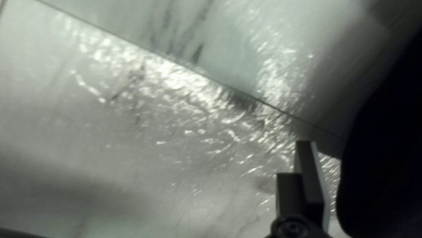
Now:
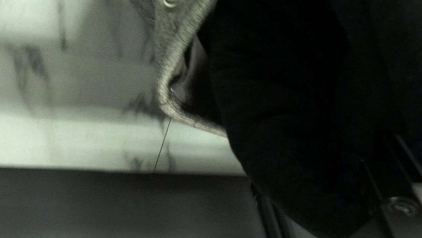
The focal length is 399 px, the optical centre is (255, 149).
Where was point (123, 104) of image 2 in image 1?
out of view
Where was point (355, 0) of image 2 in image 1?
moved
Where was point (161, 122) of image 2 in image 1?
out of view
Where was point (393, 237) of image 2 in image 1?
on the gripper
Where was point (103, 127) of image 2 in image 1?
out of view
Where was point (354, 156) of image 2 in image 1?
moved
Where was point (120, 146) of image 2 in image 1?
out of view
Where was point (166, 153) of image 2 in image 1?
out of view
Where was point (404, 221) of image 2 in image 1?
on the gripper
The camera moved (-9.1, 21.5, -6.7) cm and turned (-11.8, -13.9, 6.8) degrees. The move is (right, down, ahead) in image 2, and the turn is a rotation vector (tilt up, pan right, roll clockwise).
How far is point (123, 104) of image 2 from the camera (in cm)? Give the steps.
Match in image 1: out of view, so can't triangulate
Estimated depth ≈ 39.2 cm
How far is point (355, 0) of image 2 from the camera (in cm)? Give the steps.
Match in image 1: it moved, so can't triangulate
Estimated depth ≈ 14.1 cm
